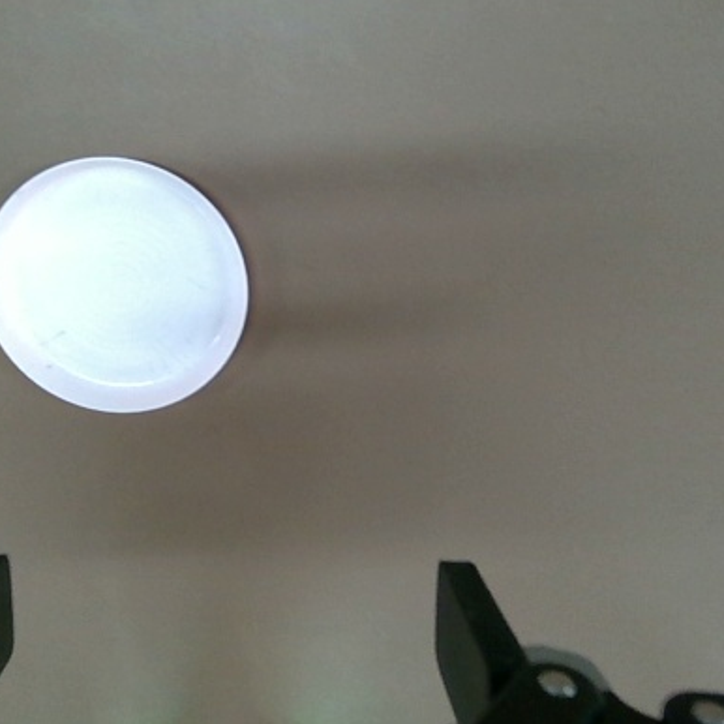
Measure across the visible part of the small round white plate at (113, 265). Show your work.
Real size ~ 18.4 cm
Opposite edges: (113, 158), (113, 411)
Size in the image = 411 - 158 = 253 px
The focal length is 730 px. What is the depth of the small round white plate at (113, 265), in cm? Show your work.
Distance from the camera = focal length * real size / size in the image = 730 * 18.4 / 253 = 53.1 cm
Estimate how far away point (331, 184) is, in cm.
50.0
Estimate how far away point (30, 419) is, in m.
0.56
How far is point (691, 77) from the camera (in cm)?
47.8
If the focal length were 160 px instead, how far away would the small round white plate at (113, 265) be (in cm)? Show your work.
Distance from the camera = focal length * real size / size in the image = 160 * 18.4 / 253 = 11.6 cm
